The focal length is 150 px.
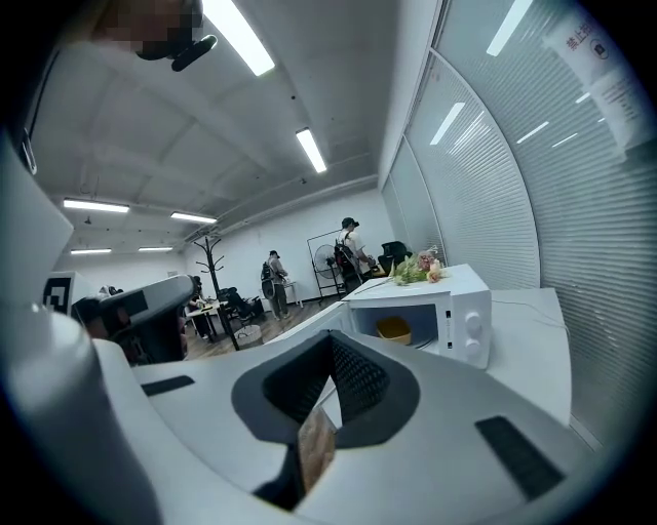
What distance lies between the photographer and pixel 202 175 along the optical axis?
3.063 metres

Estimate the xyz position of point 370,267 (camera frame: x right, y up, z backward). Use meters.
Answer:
(0.682, -0.117, -2.568)

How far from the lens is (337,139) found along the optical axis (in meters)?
3.233

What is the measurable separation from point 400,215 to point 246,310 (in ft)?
15.495

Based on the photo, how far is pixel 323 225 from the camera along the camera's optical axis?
4.547 meters

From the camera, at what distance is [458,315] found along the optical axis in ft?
1.147

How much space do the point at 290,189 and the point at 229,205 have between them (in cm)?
239.5

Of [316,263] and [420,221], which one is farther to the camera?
[316,263]

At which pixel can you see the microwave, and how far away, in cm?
[453, 308], 35.6 cm

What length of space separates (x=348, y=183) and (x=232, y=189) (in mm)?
3535

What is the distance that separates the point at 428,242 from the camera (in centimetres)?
219.0

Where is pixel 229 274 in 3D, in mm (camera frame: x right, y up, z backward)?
(-3836, -541, -5326)

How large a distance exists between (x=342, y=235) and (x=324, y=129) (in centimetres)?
257.5

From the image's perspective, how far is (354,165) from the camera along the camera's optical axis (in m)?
3.960

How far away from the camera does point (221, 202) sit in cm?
456.0

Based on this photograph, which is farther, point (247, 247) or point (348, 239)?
point (247, 247)

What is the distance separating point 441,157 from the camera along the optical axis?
3.805 feet

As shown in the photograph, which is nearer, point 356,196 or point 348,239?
point 348,239
